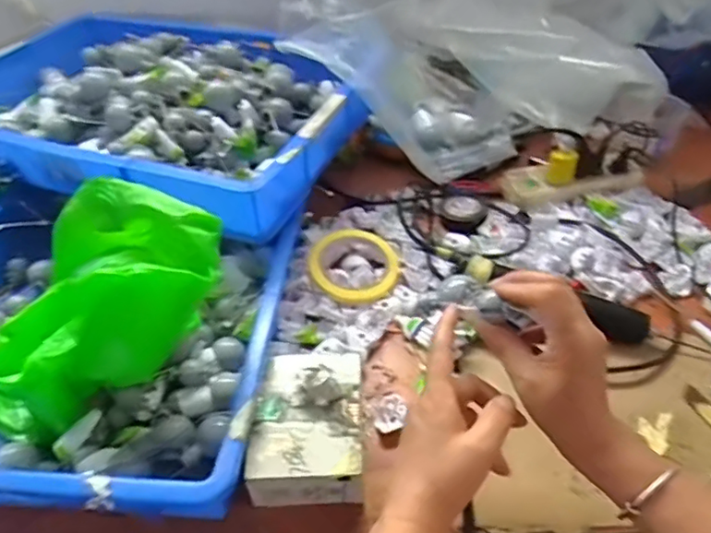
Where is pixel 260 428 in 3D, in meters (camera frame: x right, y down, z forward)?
(-0.079, 0.135, 0.491)

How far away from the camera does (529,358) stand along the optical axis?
40.5 centimetres

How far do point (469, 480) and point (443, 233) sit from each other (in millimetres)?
408

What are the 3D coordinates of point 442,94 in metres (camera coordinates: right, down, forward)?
(0.123, -0.243, 0.831)

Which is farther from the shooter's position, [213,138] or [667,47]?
[667,47]

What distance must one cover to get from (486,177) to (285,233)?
11.98 inches

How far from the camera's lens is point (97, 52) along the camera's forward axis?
0.827 metres

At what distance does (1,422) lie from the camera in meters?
0.544

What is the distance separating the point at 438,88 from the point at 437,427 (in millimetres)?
571

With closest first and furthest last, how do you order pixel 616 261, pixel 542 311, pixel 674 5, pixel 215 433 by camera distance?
pixel 542 311 → pixel 215 433 → pixel 616 261 → pixel 674 5

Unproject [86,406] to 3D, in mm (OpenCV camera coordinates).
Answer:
(-245, 128, 537)

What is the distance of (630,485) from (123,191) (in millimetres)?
453

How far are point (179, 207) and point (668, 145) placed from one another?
2.333ft

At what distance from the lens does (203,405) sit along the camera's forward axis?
539 mm

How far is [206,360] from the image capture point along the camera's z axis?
1.858 ft

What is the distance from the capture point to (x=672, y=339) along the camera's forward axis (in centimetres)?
59.3

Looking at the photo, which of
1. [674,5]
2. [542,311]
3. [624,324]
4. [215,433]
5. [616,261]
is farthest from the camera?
[674,5]

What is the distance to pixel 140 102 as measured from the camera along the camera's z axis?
69.0 centimetres

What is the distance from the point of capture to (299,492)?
0.484 meters

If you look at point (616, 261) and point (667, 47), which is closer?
point (616, 261)

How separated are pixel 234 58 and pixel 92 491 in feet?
1.797

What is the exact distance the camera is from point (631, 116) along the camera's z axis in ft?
2.601

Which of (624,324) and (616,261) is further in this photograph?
(616,261)
